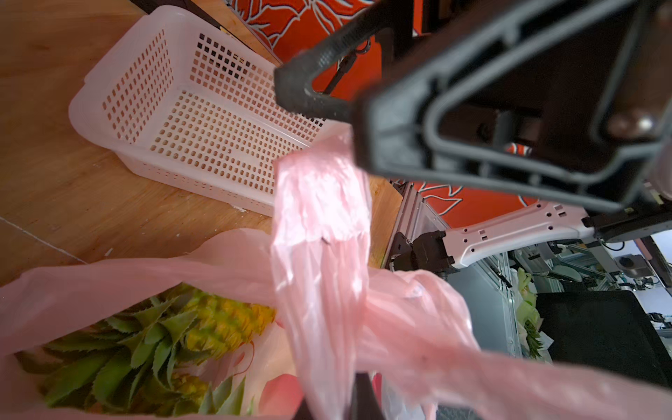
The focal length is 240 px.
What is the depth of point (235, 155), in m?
0.423
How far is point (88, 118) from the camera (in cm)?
22.9
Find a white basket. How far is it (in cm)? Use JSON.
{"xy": [173, 102], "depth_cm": 39.3}
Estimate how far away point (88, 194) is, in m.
0.284
